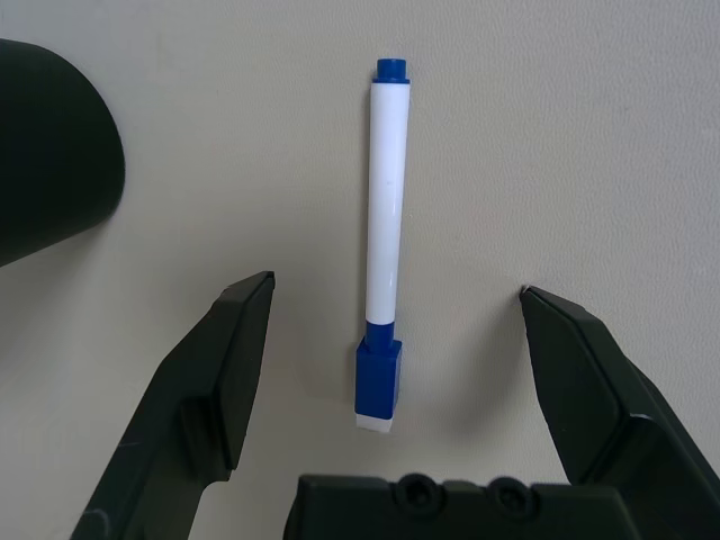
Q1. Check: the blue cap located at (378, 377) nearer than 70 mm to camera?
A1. no

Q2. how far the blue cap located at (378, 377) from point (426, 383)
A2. 19 mm

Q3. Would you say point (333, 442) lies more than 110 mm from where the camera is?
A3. yes

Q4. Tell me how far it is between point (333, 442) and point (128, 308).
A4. 95 mm

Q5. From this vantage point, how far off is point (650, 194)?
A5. 113 mm

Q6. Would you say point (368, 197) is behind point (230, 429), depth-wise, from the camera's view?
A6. yes

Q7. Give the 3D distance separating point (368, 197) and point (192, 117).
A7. 60 mm

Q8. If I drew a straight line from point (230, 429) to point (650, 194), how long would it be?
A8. 116 mm

